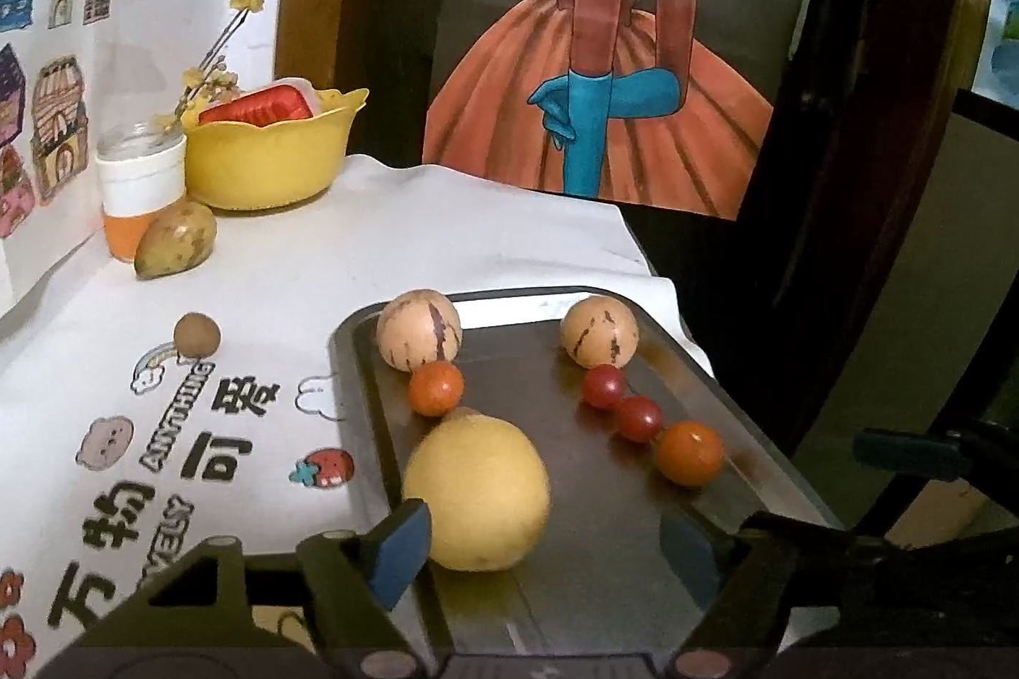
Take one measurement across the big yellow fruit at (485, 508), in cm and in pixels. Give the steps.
Physical size ≈ 5.9 cm
Opposite edges: (447, 420), (511, 566)
Size in the image = √((511 − 447)² + (566 − 420)²) = 159 px
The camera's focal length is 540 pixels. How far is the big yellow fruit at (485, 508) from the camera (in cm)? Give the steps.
Distance = focal length × physical size ÷ size in the image = 540 × 5.9 ÷ 159 = 20.0 cm
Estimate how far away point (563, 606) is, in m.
0.197
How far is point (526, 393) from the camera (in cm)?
29.9
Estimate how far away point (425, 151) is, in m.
0.803
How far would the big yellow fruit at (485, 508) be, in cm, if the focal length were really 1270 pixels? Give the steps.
Distance = focal length × physical size ÷ size in the image = 1270 × 5.9 ÷ 159 = 47.1 cm
